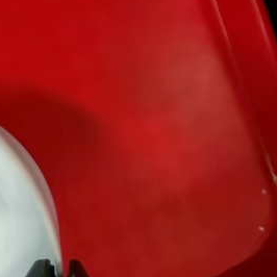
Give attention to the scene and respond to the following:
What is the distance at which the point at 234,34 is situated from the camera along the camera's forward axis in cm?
20.2

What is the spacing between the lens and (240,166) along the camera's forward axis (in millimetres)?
208

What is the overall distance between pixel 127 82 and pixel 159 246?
0.295 ft

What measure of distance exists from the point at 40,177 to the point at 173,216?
3.04 inches

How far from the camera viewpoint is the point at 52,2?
16.5 cm

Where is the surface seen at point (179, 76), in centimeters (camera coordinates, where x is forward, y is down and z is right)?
(19.3, -3.3, 2.1)

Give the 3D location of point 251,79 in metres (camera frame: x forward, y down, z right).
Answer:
(0.205, -0.032, 0.060)

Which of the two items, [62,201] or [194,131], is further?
[194,131]

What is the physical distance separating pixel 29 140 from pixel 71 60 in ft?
0.147

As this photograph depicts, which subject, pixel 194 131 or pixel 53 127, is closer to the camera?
pixel 53 127

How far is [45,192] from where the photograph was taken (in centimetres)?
15.8

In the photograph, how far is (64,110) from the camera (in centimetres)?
16.7

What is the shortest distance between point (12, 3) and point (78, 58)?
0.135 ft

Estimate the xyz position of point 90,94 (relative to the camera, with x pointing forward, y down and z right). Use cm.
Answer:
(17.3, -2.3, -2.4)

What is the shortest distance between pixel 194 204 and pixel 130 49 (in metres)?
0.091

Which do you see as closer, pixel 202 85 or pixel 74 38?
pixel 74 38

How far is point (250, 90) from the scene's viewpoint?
20.7 cm

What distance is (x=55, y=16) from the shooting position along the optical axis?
0.166 m

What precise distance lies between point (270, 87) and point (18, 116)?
0.135 meters

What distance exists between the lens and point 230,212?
8.11 inches

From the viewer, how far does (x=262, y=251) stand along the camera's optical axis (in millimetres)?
212
